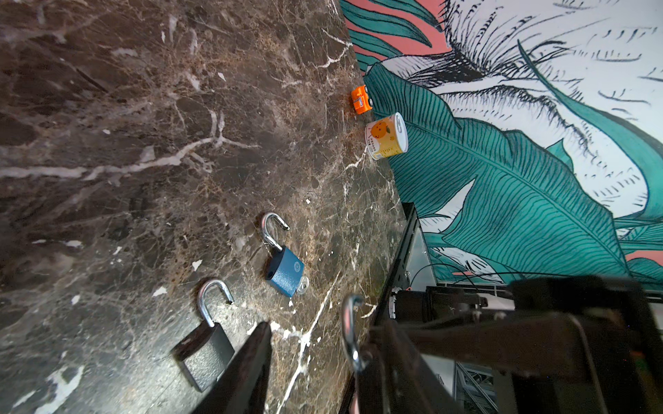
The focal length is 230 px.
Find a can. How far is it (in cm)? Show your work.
Pixel: (385, 132)
Edges: (381, 119), (391, 155)
Apparent size = sqrt((391 - 381)^2 + (155 - 119)^2) = 37 px
Real size ≈ 6.9 cm
Depth = focal length * real size / apparent size = 230 * 6.9 / 37 = 42.9 cm
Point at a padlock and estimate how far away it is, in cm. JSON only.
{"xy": [203, 352], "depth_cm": 16.7}
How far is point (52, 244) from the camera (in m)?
0.125
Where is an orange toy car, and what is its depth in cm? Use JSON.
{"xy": [362, 102], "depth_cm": 43.3}
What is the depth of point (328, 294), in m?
0.309
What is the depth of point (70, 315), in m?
0.127
